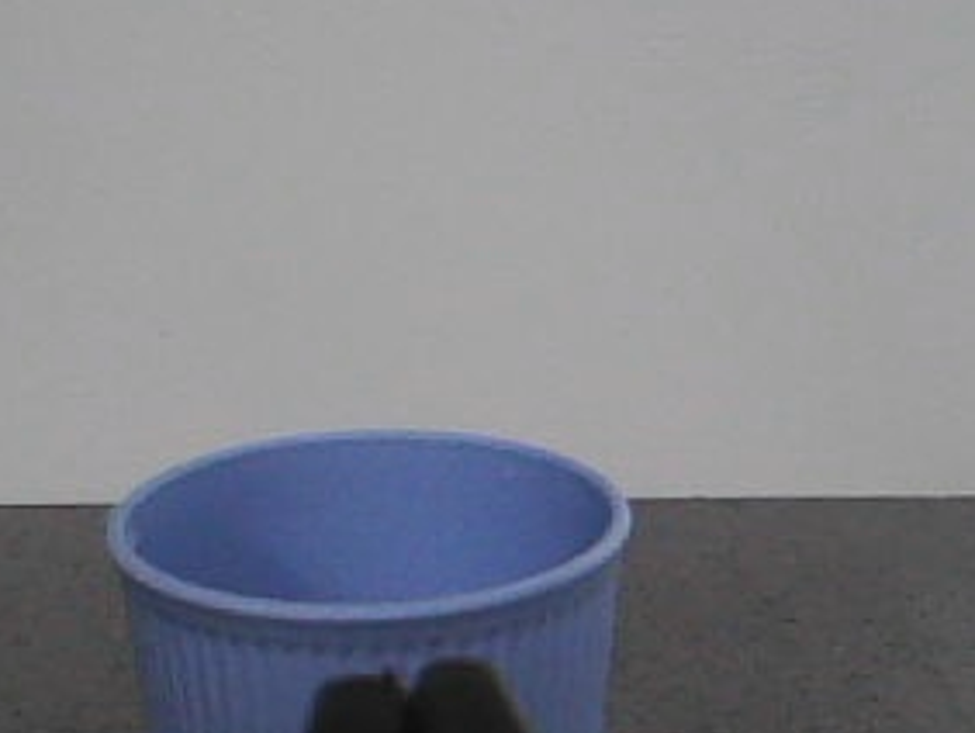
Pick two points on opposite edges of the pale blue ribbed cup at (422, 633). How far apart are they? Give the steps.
Real size ≈ 7.3 cm
Edge pixels: (147, 691), (618, 592)
Apparent size = √((618 - 147)² + (691 - 592)²) = 481 px
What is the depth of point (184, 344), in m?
0.58
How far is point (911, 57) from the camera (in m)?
0.54
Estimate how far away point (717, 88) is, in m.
0.55
